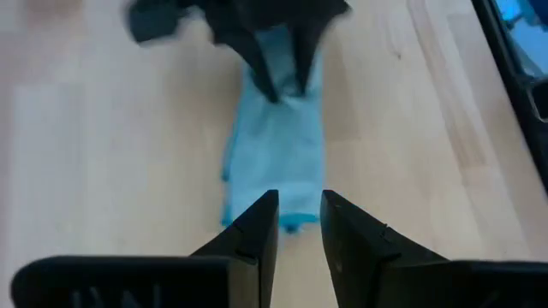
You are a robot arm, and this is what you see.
Give the depth of the surface at [134, 98] relative to the camera. In cm, please. Around 22.8 centimeters.
Find how much deeper the surface at [516, 78] is than the surface at [173, 202] in this image. In cm, please. Roughly 9.1 centimeters farther from the camera.
I want to know how far the surface at [428, 202] is from the camera. In cm, please. About 25.2 centimeters.
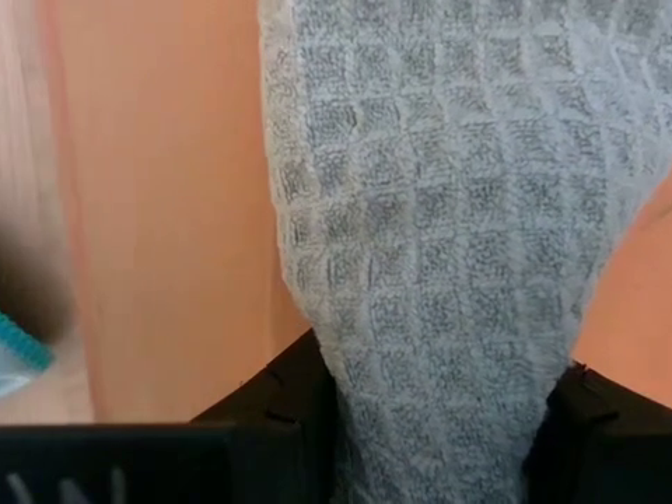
Give the depth of the surface at [601, 88] relative to the camera. In cm, please. Around 7.5 centimeters.
Find how much deeper the surface at [111, 308] is than the surface at [447, 249] in this image. In cm, please. Roughly 5.4 centimeters farther from the camera.
I want to know how far the surface at [520, 335] is from the camera. In cm, please. About 7.0 centimeters.
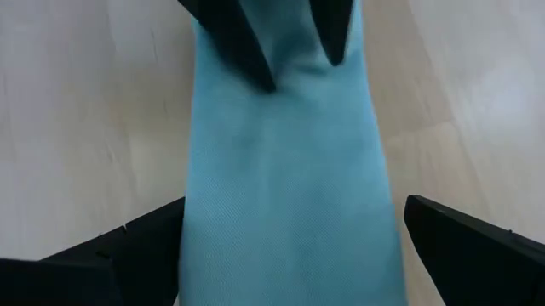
Give the depth of the surface at [459, 257] relative to the camera. In cm, please. Around 7.6 centimeters.
I want to know how far the surface at [443, 235] is from the camera. In cm, please. About 8.2 centimeters.
